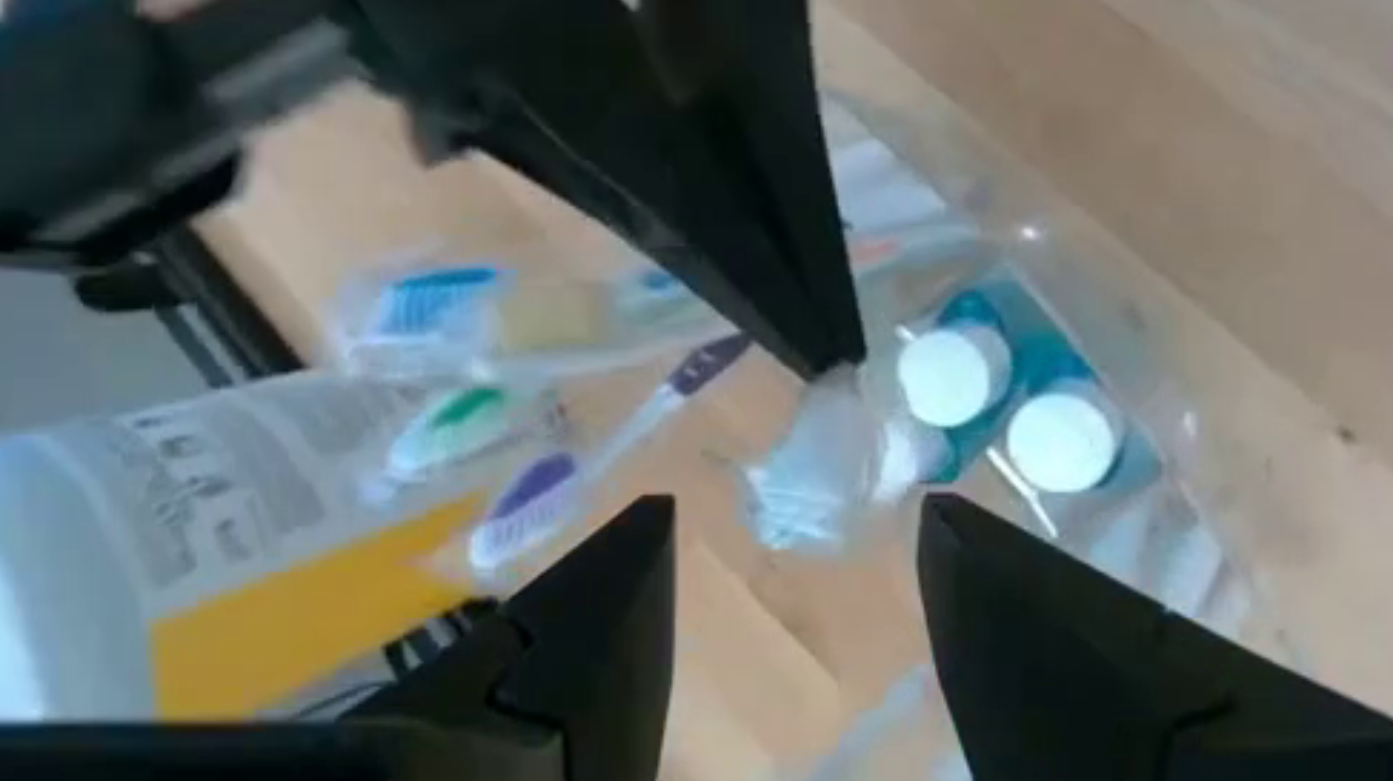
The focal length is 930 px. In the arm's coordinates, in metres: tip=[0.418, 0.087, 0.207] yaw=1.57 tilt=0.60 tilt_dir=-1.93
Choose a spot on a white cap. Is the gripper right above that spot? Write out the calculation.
White cap: pixel (959, 359)
Spot straight below the gripper: (1050, 373)
Offset right in the picture ≈ -0.016 m
Offset up in the picture ≈ 0.004 m
Picture right, in the arm's axes = (cos(yaw), sin(yaw)) = (cos(1.57), sin(1.57)) = (0.001, 1.000)
Picture up, in the arm's axes = (-sin(yaw), cos(yaw)) = (-1.000, 0.001)
Move = offset right × picture right + offset up × picture up = -0.016 × (0.001, 1.000) + 0.004 × (-1.000, 0.001) = (-0.004, -0.016) m
New position = tip + move = (0.418, 0.087) + (-0.004, -0.016) = (0.414, 0.071) m
Distance to move = √((-0.004)² + (-0.016)²) = 0.016 m
Lined up (within 0.02 m)? 0.016 < 0.02, so yes
